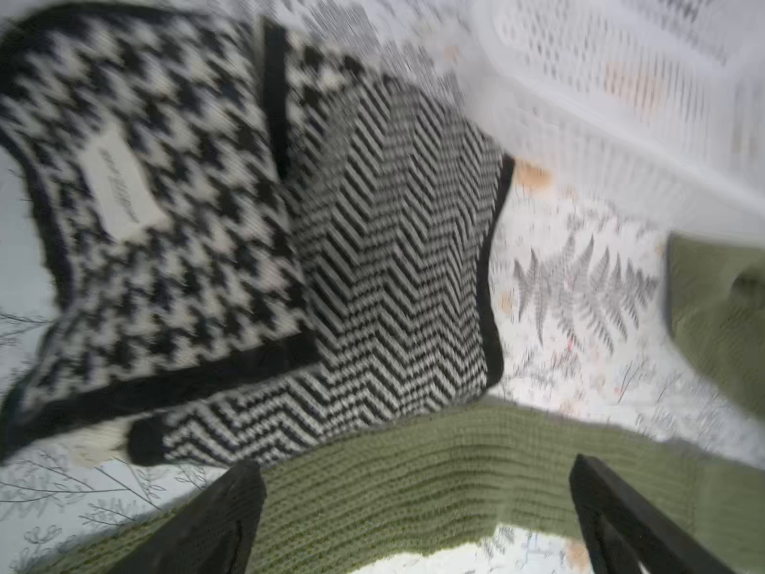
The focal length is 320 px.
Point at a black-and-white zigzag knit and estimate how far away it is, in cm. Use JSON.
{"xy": [398, 178], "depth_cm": 21.0}
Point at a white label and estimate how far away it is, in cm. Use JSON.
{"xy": [114, 176], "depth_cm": 17.5}
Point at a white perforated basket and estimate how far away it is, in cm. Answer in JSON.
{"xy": [672, 102], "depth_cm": 35.4}
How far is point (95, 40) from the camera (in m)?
0.16
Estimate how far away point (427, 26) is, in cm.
29.1
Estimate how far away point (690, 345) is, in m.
0.31
